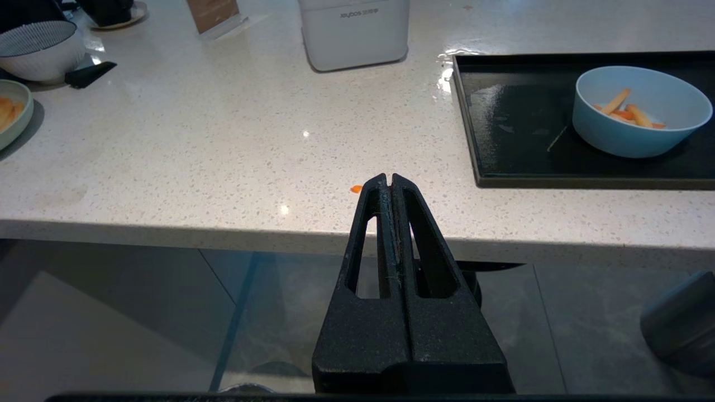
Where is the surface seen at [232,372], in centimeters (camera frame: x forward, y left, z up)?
(104.1, 35.6, -47.9)

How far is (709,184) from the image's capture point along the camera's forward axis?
34.7 centimetres

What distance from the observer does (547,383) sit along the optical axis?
0.981 meters

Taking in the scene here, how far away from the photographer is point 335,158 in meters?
0.400

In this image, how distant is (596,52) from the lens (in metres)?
0.538

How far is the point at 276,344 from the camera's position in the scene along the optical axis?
1.083 metres

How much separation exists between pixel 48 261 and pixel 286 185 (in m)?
0.349

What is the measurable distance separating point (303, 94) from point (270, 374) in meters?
0.850

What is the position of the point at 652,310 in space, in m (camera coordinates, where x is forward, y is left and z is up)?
(1.065, -0.876, -0.308)

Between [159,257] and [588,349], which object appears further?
[588,349]

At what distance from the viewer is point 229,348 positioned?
42.21 inches

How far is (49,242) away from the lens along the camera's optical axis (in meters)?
0.465

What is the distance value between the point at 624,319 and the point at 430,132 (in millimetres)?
1063

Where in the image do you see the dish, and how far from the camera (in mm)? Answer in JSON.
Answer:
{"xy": [632, 143], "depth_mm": 365}

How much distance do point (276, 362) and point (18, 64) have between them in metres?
0.884

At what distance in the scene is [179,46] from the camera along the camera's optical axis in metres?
0.596

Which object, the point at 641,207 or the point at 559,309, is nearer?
the point at 641,207

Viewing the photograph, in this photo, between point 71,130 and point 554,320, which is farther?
point 554,320
